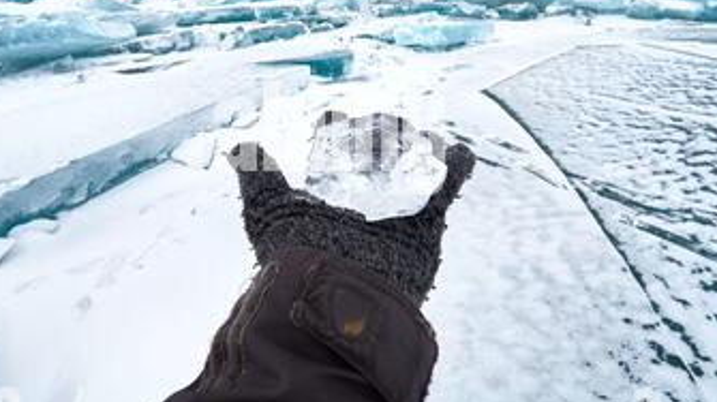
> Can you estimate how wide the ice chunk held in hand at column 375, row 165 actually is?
0.101 m
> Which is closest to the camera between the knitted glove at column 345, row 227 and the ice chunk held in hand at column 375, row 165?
the knitted glove
